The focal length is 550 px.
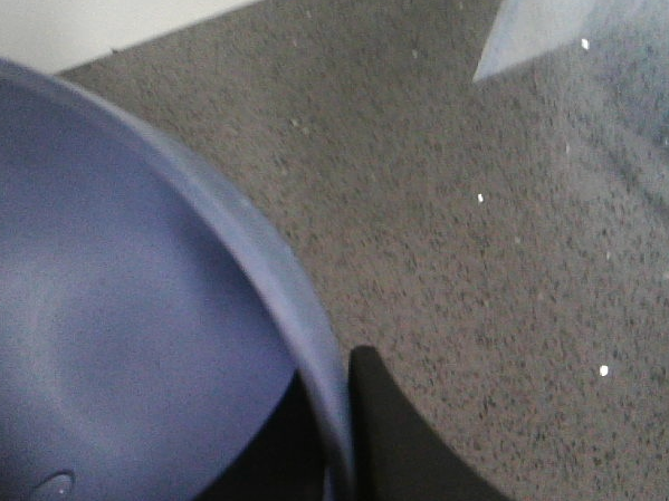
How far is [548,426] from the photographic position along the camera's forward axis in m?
0.324

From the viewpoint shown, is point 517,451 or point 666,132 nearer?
point 517,451

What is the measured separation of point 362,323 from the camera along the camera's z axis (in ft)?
1.139

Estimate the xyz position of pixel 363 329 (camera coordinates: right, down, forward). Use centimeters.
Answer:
(1.8, 5.0, 34.6)

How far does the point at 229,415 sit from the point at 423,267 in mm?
225

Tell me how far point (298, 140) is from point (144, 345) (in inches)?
9.95

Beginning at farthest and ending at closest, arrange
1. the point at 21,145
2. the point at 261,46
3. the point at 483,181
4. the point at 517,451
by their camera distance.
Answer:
the point at 261,46 > the point at 483,181 > the point at 517,451 > the point at 21,145

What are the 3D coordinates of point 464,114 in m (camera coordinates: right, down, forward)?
(0.093, -0.098, 0.391)

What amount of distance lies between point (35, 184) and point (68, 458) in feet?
0.258

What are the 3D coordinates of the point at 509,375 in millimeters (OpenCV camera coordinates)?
(107, 76, 334)

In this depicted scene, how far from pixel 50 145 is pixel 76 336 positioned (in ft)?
0.187

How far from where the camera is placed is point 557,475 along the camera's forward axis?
316 millimetres

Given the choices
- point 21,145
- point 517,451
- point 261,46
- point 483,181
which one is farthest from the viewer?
point 261,46

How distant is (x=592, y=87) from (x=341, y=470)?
38.9cm

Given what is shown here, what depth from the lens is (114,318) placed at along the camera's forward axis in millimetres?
163

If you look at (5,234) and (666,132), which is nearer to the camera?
(5,234)

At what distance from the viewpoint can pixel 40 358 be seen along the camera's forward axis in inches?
6.58

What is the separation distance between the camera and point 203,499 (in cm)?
6.6

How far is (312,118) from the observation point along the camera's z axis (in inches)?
15.49

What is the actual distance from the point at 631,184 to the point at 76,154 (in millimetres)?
350

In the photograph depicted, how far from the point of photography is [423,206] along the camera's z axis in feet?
1.215

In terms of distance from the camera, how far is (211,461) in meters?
0.153

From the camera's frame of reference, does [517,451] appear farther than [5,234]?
Yes
